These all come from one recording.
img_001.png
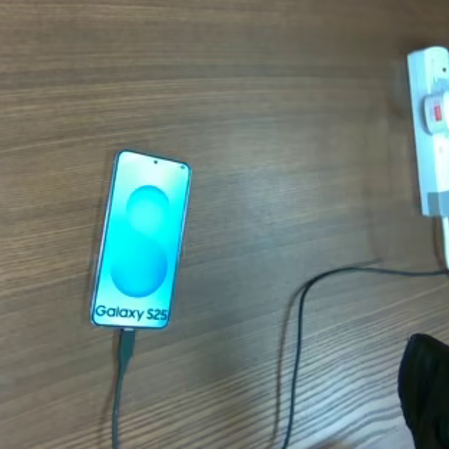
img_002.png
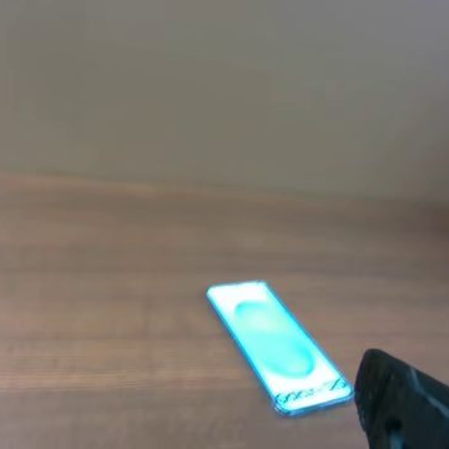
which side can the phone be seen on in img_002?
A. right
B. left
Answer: A. right
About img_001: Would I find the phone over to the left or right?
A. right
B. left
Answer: B. left
